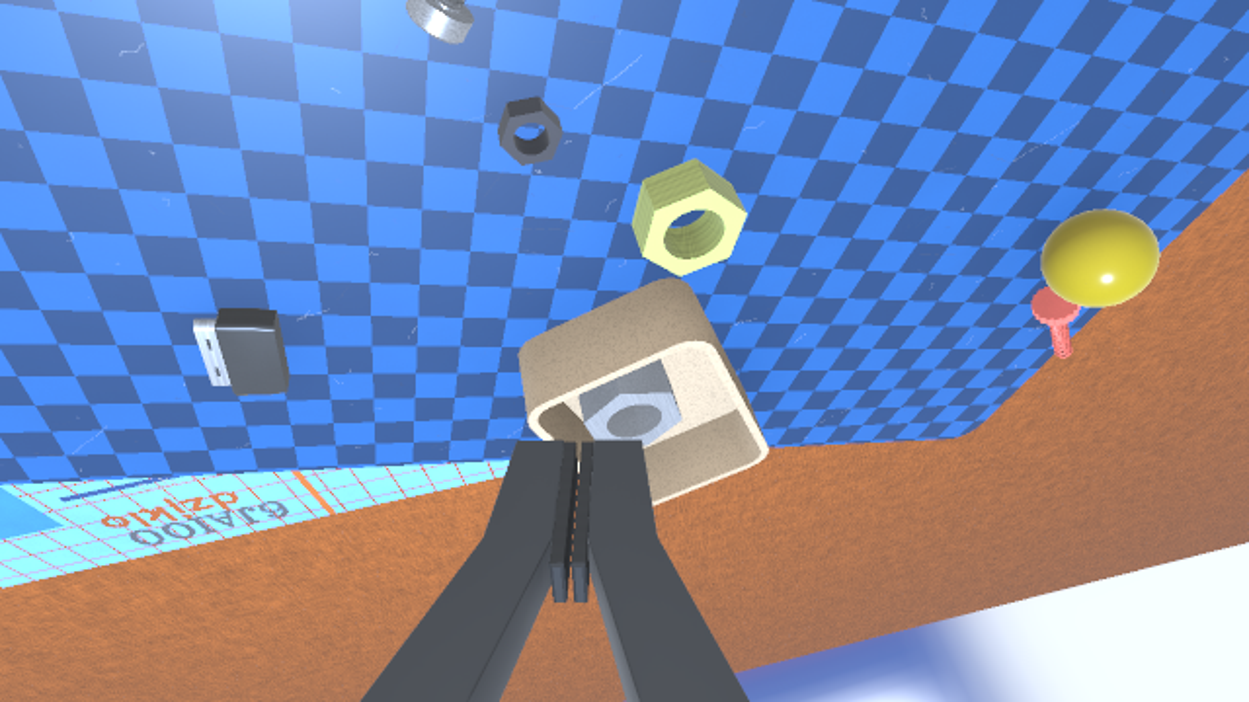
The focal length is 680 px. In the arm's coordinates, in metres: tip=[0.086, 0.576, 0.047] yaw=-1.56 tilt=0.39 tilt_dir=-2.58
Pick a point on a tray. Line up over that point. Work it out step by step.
Tray: at (629, 346)
Going straight down, the gripper lands at: (519, 153)
Gap right in the picture ≈ 0.029 m
Gap up in the picture ≈ -0.075 m
Picture right, in the arm's axes = (cos(yaw), sin(yaw)) = (cos(-1.56), sin(-1.56)) = (0.011, -1.000)
Picture up, in the arm's axes = (-sin(yaw), cos(yaw)) = (1.000, 0.011)
Move = gap right * picture right + gap up * picture up = 0.029 * (0.011, -1.000) + (-0.075) * (1.000, 0.011) = (-0.075, -0.030) m
New position = tip + move = (0.086, 0.576) + (-0.075, -0.030) = (0.011, 0.546) m
Distance to move = sqrt((-0.075)^2 + (-0.030)^2) = 0.081 m
Lined up already (within 0.02 m)? 0.081 >= 0.02, so no
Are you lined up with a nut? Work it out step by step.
Nut: at (529, 145)
Going straight down, the gripper lands at: (519, 153)
Gap right in the picture ≈ 0.004 m
Gap up in the picture ≈ -0.001 m
Picture right, in the arm's axes = (cos(yaw), sin(yaw)) = (cos(-1.56), sin(-1.56)) = (0.011, -1.000)
Picture up, in the arm's axes = (-sin(yaw), cos(yaw)) = (1.000, 0.011)
Move = gap right * picture right + gap up * picture up = 0.004 * (0.011, -1.000) + (-0.001) * (1.000, 0.011) = (-0.001, -0.004) m
New position = tip + move = (0.086, 0.576) + (-0.001, -0.004) = (0.085, 0.572) m
Distance to move = sqrt((-0.001)^2 + (-0.004)^2) = 0.004 m
Lined up (within 0.02 m)? 0.004 < 0.02, so yes
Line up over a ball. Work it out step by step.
Ball: at (1099, 258)
Going straight down, the gripper lands at: (519, 153)
Gap right in the picture ≈ 0.213 m
Gap up in the picture ≈ -0.066 m
Picture right, in the arm's axes = (cos(yaw), sin(yaw)) = (cos(-1.56), sin(-1.56)) = (0.011, -1.000)
Picture up, in the arm's axes = (-sin(yaw), cos(yaw)) = (1.000, 0.011)
Move = gap right * picture right + gap up * picture up = 0.213 * (0.011, -1.000) + (-0.066) * (1.000, 0.011) = (-0.064, -0.214) m
New position = tip + move = (0.086, 0.576) + (-0.064, -0.214) = (0.022, 0.362) m
Distance to move = sqrt((-0.064)^2 + (-0.214)^2) = 0.223 m
Lined up already (within 0.02 m)? 0.223 >= 0.02, so no
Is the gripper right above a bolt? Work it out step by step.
Bolt: at (1056, 316)
Going straight down, the gripper lands at: (519, 153)
Gap right in the picture ≈ 0.231 m
Gap up in the picture ≈ -0.116 m
Picture right, in the arm's axes = (cos(yaw), sin(yaw)) = (cos(-1.56), sin(-1.56)) = (0.011, -1.000)
Picture up, in the arm's axes = (-sin(yaw), cos(yaw)) = (1.000, 0.011)
Move = gap right * picture right + gap up * picture up = 0.231 * (0.011, -1.000) + (-0.116) * (1.000, 0.011) = (-0.113, -0.232) m
New position = tip + move = (0.086, 0.576) + (-0.113, -0.232) = (-0.027, 0.344) m
Distance to move = sqrt((-0.113)^2 + (-0.232)^2) = 0.258 m
Lined up (within 0.02 m)? 0.258 >= 0.02, so no
